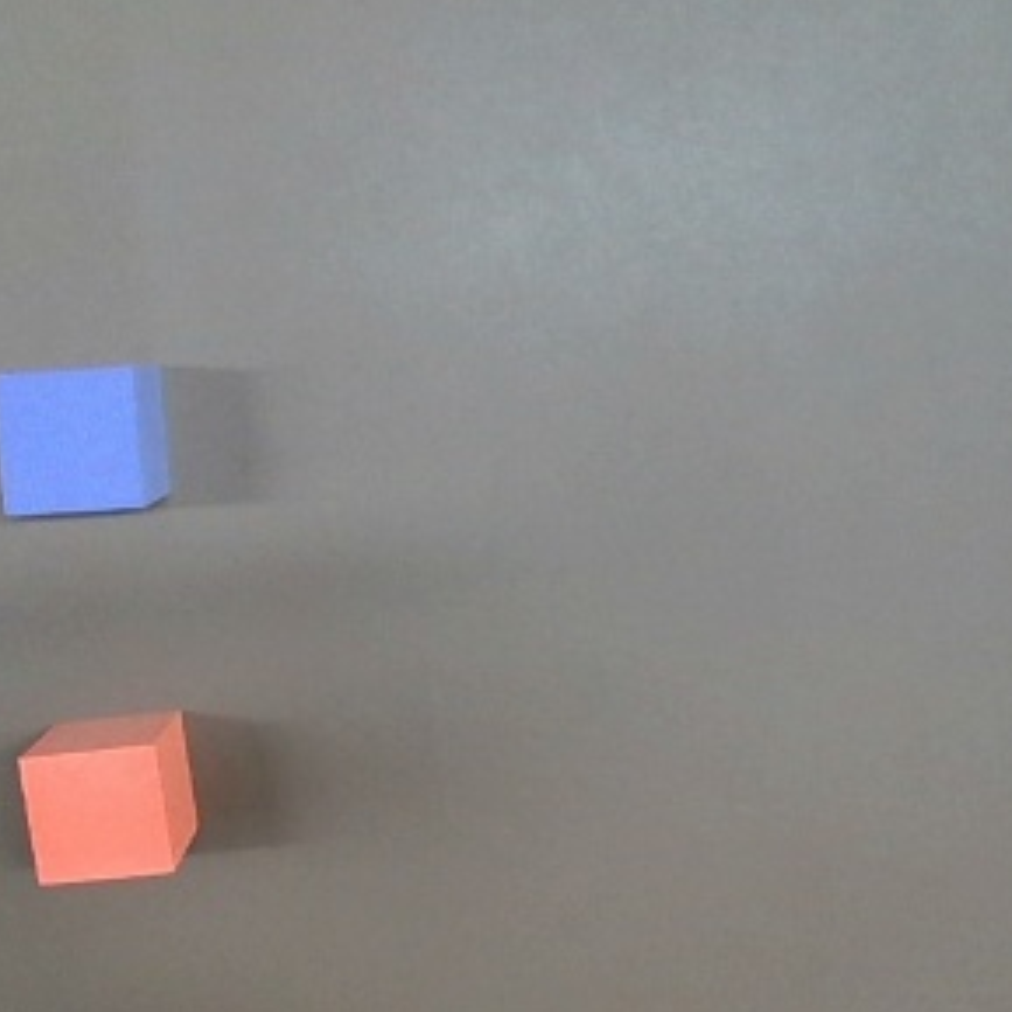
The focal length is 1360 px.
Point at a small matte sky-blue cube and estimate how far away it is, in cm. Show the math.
Location: (78, 428)
Edges: (76, 368), (85, 511)
Apparent span = √((85 - 76)² + (511 - 368)²) = 143 px
True span ≈ 6.0 cm
Depth = focal length · true span / apparent span = 1360 · 6.0 / 143 = 57.1 cm
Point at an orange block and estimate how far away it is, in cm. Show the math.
Location: (103, 779)
Edges: (99, 719), (117, 875)
Apparent span = √((117 - 99)² + (875 - 719)²) = 157 px
True span ≈ 7.2 cm
Depth = focal length · true span / apparent span = 1360 · 7.2 / 157 = 62.4 cm
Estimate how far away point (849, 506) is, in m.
0.640
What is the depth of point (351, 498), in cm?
63.9
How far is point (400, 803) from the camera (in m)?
0.666
